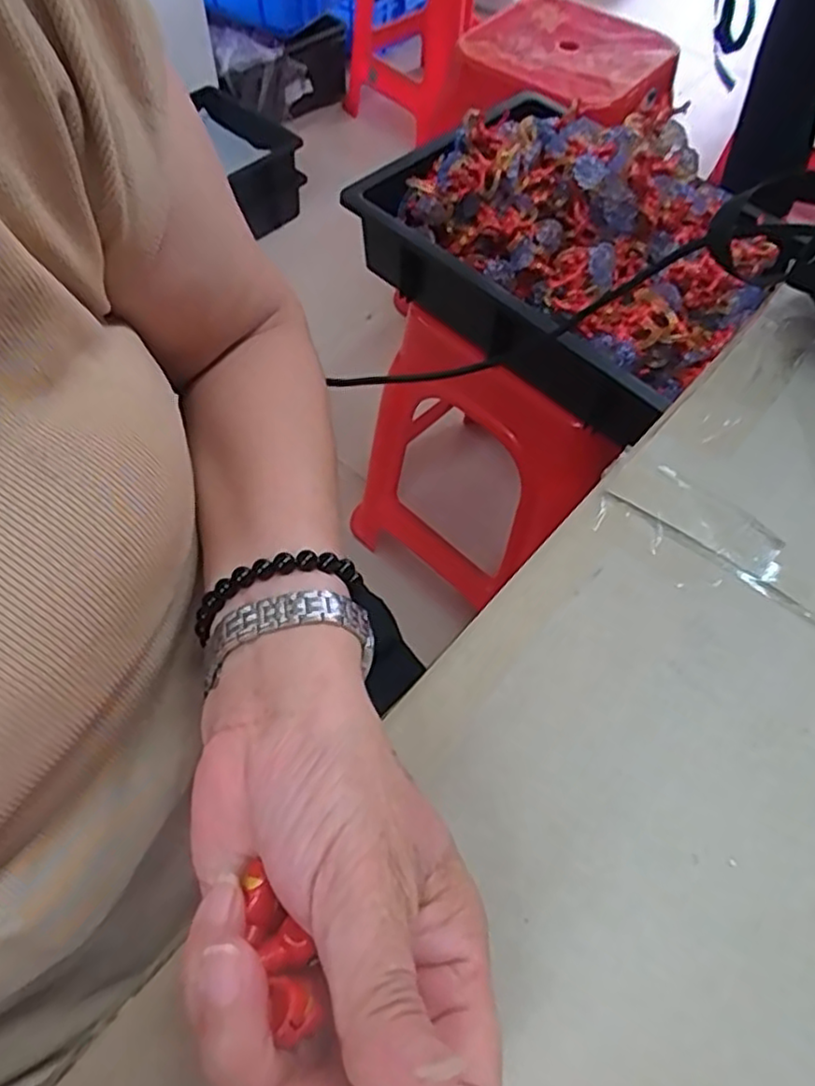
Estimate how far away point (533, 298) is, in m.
0.638
